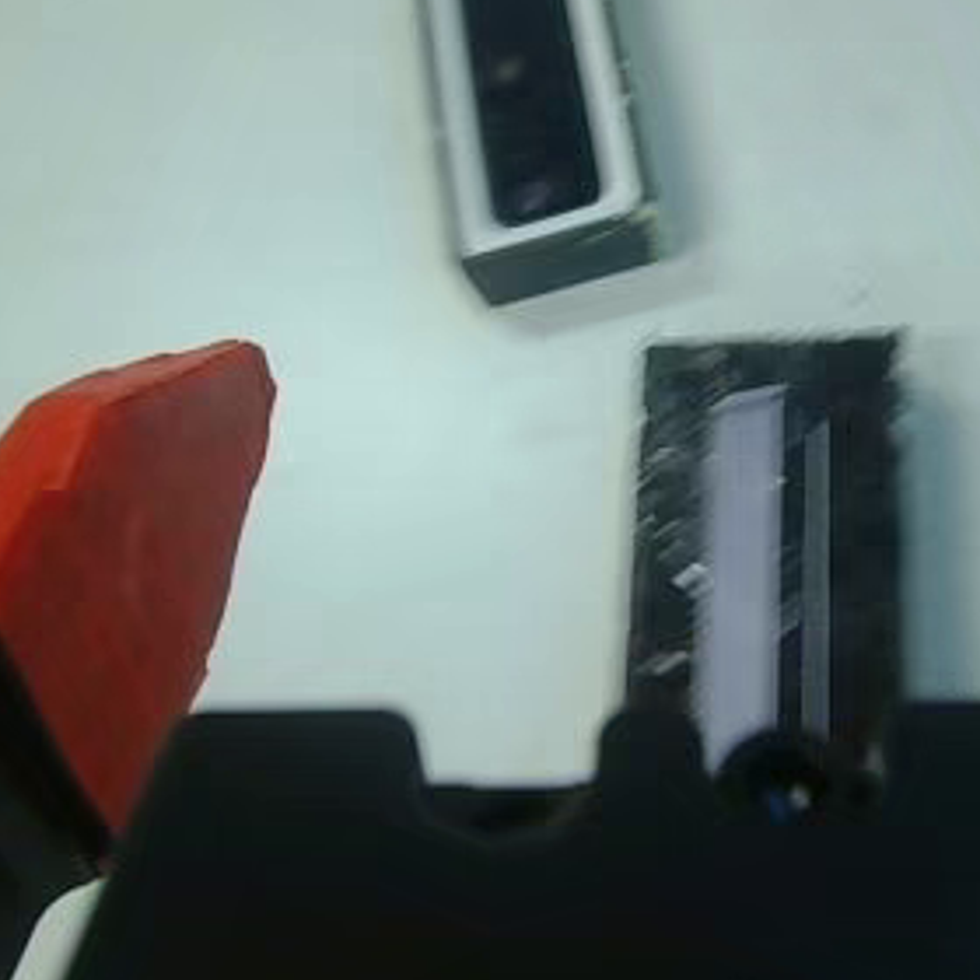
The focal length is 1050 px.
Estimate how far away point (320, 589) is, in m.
0.25
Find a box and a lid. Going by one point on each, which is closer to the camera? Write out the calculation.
Box: at (442, 85), depth ≈ 25.9 cm
Lid: at (768, 519), depth ≈ 19.9 cm
Depths: 19.9 < 25.9
Closer to the camera: lid
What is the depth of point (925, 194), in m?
0.24
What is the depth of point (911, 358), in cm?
23.1
